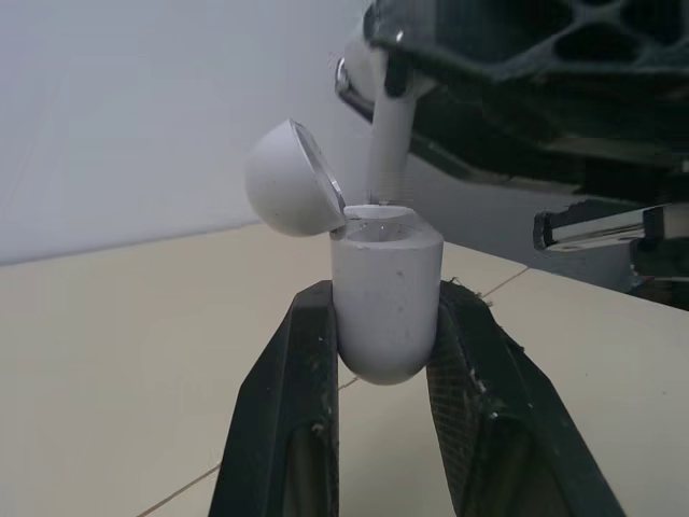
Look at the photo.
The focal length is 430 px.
the earbud case at (385, 265) distance from lens (centimeters): 7.1
the earbud case at (385, 265) ↔ the point at (271, 179) distance (centimeters): 2.4
line length the point at (480, 331) to the point at (388, 169) (centimeters): 3.1
the point at (391, 192) camera range (centimeters): 7.3
the point at (258, 201) camera depth (centimeters): 7.4
sensor-to-point at (271, 179) distance (centimeters): 7.1
distance from camera to the point at (480, 331) (centimeters): 7.1
